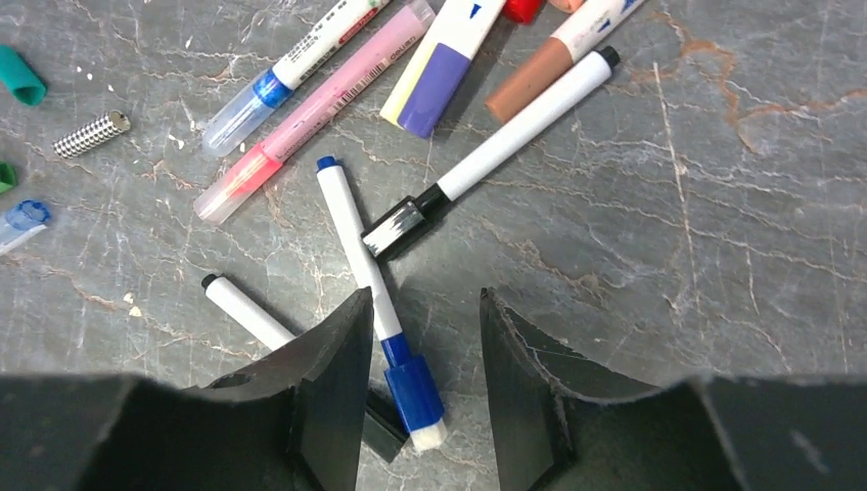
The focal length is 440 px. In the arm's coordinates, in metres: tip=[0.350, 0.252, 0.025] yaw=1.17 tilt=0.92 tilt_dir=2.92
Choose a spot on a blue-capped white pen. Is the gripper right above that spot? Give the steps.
Blue-capped white pen: pixel (407, 375)
Where the gripper would land: (436, 292)
Gap right in the image ≈ -0.009 m
Gap up in the image ≈ -0.029 m
Image right, in the arm's axes = (cos(yaw), sin(yaw)) = (cos(1.17), sin(1.17)) = (0.390, 0.921)
Image up, in the arm's axes = (-sin(yaw), cos(yaw)) = (-0.921, 0.390)
Move = gap right * image right + gap up * image up = -0.009 * (0.390, 0.921) + (-0.029) * (-0.921, 0.390) = (0.023, -0.020) m
Goal = tip + move = (0.350, 0.252) + (0.023, -0.020) = (0.373, 0.232) m
Distance to move = sqrt(0.023^2 + (-0.020)^2) = 0.030 m
Lined up (within 0.02 m)? 0.030 >= 0.02, so no
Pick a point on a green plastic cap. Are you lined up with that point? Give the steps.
Green plastic cap: pixel (23, 77)
Where the gripper would land: (436, 292)
Gap right in the image ≈ -0.194 m
Gap up in the image ≈ 0.097 m
Image right, in the arm's axes = (cos(yaw), sin(yaw)) = (cos(1.17), sin(1.17)) = (0.390, 0.921)
Image up, in the arm's axes = (-sin(yaw), cos(yaw)) = (-0.921, 0.390)
Move = gap right * image right + gap up * image up = -0.194 * (0.390, 0.921) + 0.097 * (-0.921, 0.390) = (-0.165, -0.141) m
Goal = tip + move = (0.350, 0.252) + (-0.165, -0.141) = (0.185, 0.111) m
Distance to move = sqrt((-0.165)^2 + (-0.141)^2) = 0.217 m
Lined up (within 0.02 m)? 0.217 >= 0.02, so no
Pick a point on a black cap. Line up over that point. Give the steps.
Black cap: pixel (609, 53)
Where the gripper would land: (436, 292)
Gap right in the image ≈ 0.059 m
Gap up in the image ≈ 0.078 m
Image right, in the arm's axes = (cos(yaw), sin(yaw)) = (cos(1.17), sin(1.17)) = (0.390, 0.921)
Image up, in the arm's axes = (-sin(yaw), cos(yaw)) = (-0.921, 0.390)
Move = gap right * image right + gap up * image up = 0.059 * (0.390, 0.921) + 0.078 * (-0.921, 0.390) = (-0.049, 0.085) m
Goal = tip + move = (0.350, 0.252) + (-0.049, 0.085) = (0.301, 0.337) m
Distance to move = sqrt((-0.049)^2 + 0.085^2) = 0.098 m
Lined up before moving (within 0.02 m)? 0.098 >= 0.02, so no
